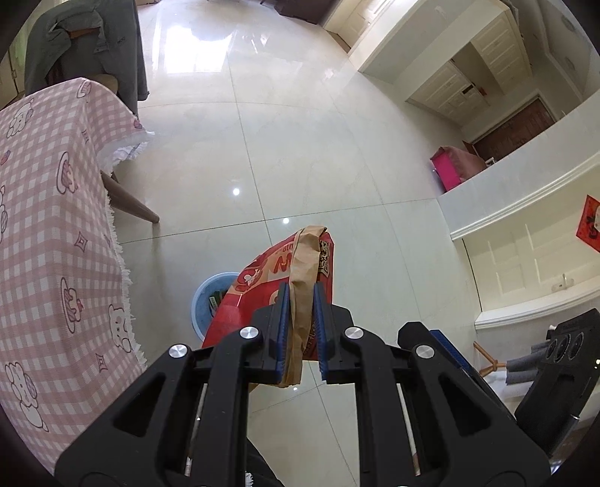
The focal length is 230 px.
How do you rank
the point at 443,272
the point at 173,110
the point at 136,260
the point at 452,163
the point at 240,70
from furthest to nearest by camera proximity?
the point at 452,163, the point at 443,272, the point at 240,70, the point at 173,110, the point at 136,260

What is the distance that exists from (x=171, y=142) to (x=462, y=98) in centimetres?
368.8

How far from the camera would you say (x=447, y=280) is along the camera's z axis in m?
1.473

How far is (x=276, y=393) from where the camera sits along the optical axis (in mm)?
773

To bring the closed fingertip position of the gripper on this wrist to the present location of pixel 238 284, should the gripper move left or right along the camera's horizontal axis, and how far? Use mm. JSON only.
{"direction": "left", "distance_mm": 44}

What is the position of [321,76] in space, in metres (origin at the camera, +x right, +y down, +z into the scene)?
(0.186, -1.385, 1.730)

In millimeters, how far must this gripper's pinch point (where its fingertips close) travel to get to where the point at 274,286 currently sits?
18

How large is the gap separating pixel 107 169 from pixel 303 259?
22.69 inches

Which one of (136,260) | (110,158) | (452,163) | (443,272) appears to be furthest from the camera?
(452,163)

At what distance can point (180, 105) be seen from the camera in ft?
3.429

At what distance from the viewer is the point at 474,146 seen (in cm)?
308.7

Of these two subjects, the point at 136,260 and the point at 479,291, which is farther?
the point at 479,291

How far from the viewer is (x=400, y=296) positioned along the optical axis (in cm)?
121.7

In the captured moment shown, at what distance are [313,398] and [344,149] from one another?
142.8 cm

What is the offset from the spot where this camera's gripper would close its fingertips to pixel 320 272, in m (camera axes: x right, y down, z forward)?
(0.012, -0.009, 0.010)

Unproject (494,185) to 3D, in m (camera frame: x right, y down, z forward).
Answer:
(1.450, -0.344, 1.255)

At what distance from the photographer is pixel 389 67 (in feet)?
7.028

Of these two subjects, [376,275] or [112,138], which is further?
[376,275]

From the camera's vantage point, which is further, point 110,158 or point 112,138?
point 110,158

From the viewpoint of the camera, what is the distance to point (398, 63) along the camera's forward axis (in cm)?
207.4

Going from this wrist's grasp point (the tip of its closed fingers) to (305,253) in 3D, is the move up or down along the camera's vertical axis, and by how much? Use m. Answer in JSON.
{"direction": "up", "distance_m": 0.021}

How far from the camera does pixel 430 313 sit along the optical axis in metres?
1.284

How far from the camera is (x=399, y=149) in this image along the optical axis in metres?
1.771

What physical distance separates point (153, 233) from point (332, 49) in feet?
9.084

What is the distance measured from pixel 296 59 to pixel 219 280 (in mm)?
2019

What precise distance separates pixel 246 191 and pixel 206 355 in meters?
1.019

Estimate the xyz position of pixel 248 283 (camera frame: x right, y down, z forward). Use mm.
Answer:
(-36, 36, 155)
